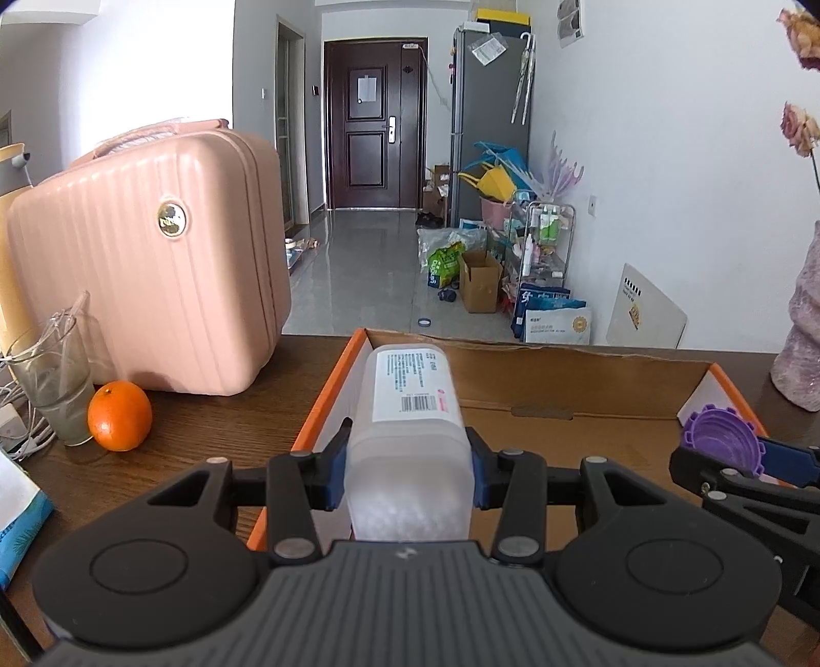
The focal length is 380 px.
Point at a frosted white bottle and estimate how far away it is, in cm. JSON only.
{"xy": [408, 471], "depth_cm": 10.1}
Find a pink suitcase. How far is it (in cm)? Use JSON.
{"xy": [166, 223], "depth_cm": 23.0}
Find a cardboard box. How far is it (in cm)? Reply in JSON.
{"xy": [479, 274], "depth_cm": 204.2}
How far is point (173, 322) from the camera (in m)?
0.275
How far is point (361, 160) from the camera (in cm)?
413.6
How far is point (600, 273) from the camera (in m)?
1.461
